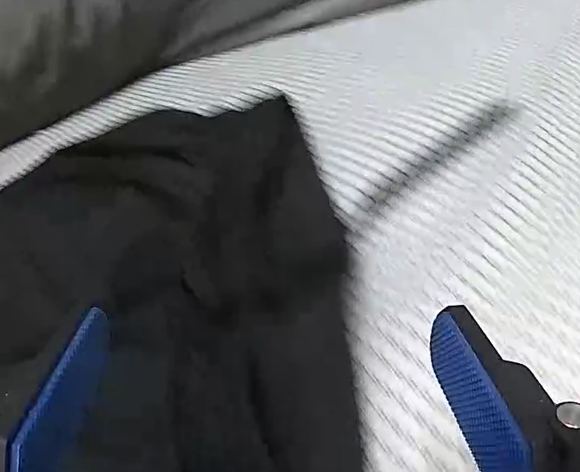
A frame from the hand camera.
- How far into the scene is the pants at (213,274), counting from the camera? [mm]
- Somewhere near 251 mm.
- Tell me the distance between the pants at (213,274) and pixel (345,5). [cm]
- My estimate is 40.9 cm.
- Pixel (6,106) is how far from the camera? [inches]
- 22.0 in, roughly.
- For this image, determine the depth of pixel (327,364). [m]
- 0.200 m or so.
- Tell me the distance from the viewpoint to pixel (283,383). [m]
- 0.195 m.
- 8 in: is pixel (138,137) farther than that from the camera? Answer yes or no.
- yes
